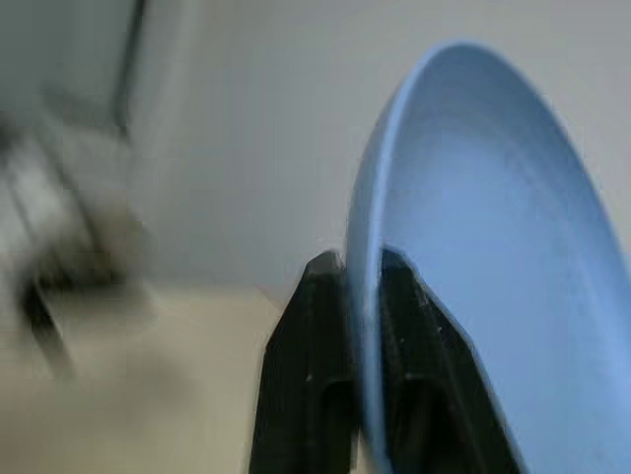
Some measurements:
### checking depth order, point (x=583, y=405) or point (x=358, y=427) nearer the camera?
point (x=358, y=427)

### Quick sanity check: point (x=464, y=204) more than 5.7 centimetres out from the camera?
yep

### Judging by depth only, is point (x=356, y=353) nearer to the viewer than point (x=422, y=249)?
yep

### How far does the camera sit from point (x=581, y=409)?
~16.3 centimetres

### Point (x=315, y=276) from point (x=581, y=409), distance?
~16.0 centimetres

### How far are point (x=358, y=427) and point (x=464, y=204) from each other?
~10.3 centimetres

